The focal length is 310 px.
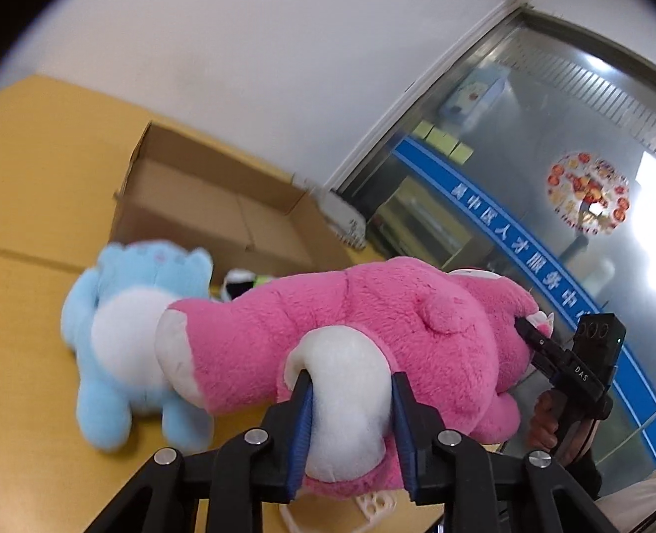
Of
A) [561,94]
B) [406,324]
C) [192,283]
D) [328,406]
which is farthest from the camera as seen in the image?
[561,94]

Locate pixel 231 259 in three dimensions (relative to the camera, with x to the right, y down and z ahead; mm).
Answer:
(-123, -11, 380)

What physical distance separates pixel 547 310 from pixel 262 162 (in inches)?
42.29

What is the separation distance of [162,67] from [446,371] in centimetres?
104.3

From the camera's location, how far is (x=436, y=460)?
6.6cm

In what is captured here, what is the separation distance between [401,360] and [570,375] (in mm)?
214

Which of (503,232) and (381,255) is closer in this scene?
(503,232)

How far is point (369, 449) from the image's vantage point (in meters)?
0.095

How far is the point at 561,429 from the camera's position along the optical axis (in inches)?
9.12

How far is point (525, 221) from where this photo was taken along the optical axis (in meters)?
0.823

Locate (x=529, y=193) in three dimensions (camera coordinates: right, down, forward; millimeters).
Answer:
(648, -259, 826)

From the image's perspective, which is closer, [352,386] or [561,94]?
[352,386]

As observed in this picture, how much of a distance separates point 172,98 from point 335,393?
102.9 cm

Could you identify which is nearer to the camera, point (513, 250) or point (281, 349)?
point (281, 349)

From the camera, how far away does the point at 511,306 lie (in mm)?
255

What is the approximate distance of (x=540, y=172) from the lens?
2.640 feet

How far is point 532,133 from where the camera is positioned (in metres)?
0.839

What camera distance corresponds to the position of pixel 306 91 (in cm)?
97.4

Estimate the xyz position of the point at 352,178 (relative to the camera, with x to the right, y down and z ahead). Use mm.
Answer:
(105, -392, 1315)

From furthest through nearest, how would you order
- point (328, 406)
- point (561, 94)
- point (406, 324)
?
point (561, 94) → point (406, 324) → point (328, 406)

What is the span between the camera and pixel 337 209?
102.1 cm

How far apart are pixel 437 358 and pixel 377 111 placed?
1.222 meters

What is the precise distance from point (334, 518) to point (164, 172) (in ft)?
2.095
